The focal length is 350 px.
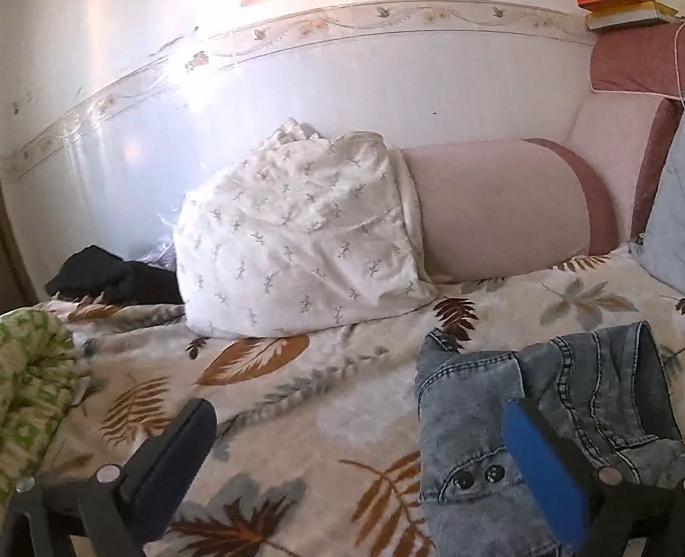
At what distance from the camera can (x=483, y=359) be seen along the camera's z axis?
0.270m

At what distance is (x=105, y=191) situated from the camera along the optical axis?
0.810 m

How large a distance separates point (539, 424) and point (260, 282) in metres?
0.424

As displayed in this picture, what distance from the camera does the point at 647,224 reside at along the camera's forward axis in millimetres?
447

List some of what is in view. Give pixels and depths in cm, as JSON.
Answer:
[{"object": "leaf-patterned blanket", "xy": [306, 419], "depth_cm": 33.2}, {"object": "white patterned pillow", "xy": [300, 245], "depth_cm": 46.5}, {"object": "pink bolster", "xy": [496, 211], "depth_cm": 53.9}, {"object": "blue denim pants", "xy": [473, 424], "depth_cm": 22.3}]

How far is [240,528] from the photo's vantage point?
8.66 inches

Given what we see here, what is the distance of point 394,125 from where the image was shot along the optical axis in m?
0.756

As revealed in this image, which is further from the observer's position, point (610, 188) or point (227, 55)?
point (227, 55)

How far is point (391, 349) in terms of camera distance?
1.369 feet

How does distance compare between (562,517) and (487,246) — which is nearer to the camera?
(562,517)

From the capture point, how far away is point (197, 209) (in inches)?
21.56

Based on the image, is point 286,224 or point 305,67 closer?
point 286,224

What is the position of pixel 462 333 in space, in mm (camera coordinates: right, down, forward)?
(151, 69, 414)

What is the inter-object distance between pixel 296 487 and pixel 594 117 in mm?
960

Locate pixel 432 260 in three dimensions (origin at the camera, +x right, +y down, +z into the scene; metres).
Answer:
(0.145, -0.030, 0.550)

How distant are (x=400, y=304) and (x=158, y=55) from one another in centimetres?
86.1

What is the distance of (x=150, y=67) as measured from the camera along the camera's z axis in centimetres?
67.8

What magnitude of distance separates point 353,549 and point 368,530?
0.020 m
